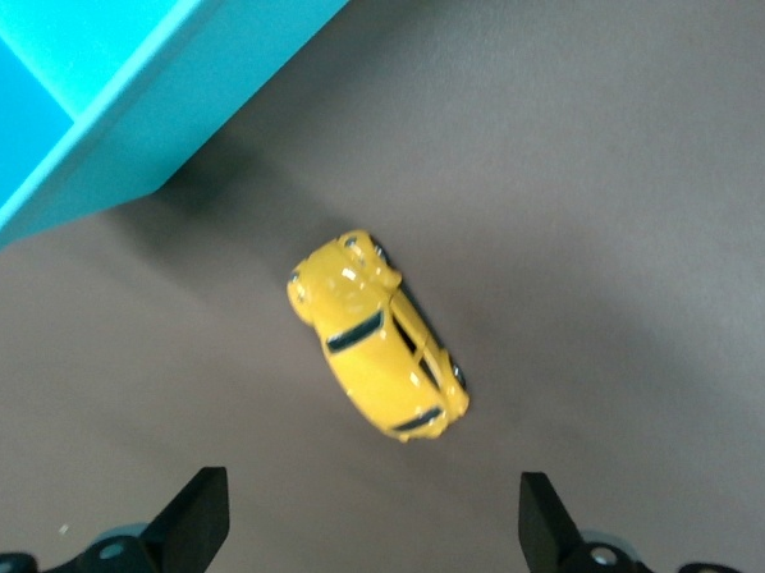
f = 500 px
Find the offset of the turquoise bin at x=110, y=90 from the fingertip point, expressed in the gripper frame. (in inches) Roughly is fine. Use signs: + is right and down and forward.

(-3, -5, -1)

the depth at the yellow beetle car (inches)? Roughly is fine.

9

I want to point straight at the yellow beetle car. In my camera view, up or down?

up

